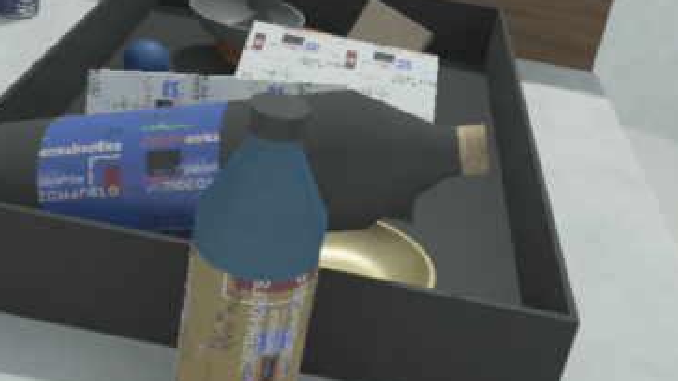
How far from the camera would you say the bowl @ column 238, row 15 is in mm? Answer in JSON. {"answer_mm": 1031}
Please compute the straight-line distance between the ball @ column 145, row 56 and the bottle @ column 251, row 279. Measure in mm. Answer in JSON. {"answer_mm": 472}
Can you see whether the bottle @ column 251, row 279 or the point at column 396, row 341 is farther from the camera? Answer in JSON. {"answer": "point at column 396, row 341"}
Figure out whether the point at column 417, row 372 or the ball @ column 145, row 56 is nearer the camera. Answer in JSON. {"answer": "point at column 417, row 372"}
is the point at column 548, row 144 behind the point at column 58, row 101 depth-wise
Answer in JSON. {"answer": true}
